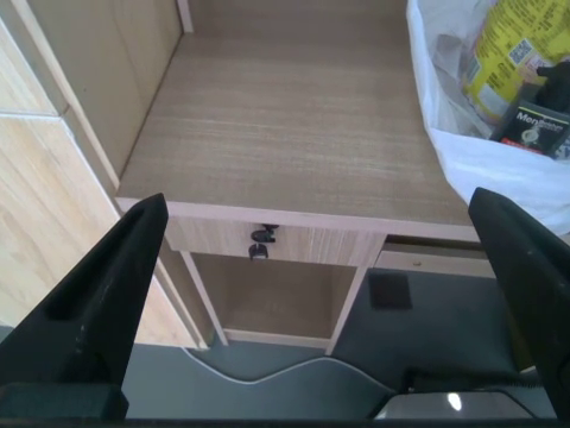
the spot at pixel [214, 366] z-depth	41.3 inches.
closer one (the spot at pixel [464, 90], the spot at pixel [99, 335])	The spot at pixel [99, 335].
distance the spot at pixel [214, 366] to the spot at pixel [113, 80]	33.3 inches.
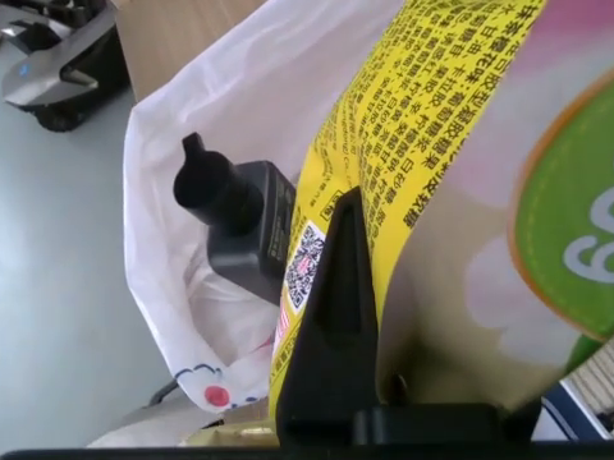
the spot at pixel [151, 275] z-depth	10.3 inches.
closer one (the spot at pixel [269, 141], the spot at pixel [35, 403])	The spot at pixel [269, 141].
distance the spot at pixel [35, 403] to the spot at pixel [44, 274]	16.2 inches.
